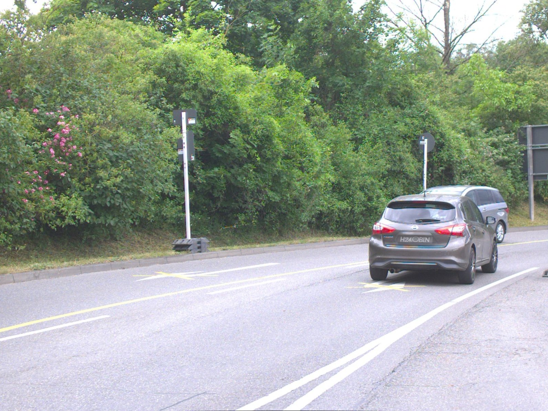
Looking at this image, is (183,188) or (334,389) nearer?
(334,389)

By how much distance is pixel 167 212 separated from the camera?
27.0 m

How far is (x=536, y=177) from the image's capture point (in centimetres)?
4399

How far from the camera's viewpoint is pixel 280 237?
31.0m

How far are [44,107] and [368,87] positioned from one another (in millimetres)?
15356

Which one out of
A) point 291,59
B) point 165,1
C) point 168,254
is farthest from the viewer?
point 165,1

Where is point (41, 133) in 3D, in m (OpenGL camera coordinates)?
(-4.33, 1.34, -21.83)

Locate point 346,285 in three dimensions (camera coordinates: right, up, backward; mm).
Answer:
(1222, -1328, -19700)

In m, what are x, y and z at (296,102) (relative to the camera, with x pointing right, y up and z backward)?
(0.59, 2.70, -30.94)

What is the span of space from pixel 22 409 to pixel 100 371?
1.89 m

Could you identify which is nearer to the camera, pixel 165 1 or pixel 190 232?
pixel 190 232

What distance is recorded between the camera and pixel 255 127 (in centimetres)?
2791

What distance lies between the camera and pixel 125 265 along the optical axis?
21.9 metres

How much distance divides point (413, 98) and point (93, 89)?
54.9ft

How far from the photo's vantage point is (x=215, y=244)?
25117 mm

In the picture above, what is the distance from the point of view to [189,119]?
25.0m

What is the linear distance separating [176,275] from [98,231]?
372 cm

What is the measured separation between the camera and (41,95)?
80.5ft

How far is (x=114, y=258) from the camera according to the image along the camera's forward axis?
24333mm

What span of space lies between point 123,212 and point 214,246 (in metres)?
2.09

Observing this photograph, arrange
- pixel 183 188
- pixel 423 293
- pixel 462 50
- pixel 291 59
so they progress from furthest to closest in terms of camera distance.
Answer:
1. pixel 462 50
2. pixel 291 59
3. pixel 183 188
4. pixel 423 293

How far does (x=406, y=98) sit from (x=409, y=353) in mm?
27965

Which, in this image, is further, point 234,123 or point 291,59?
point 291,59
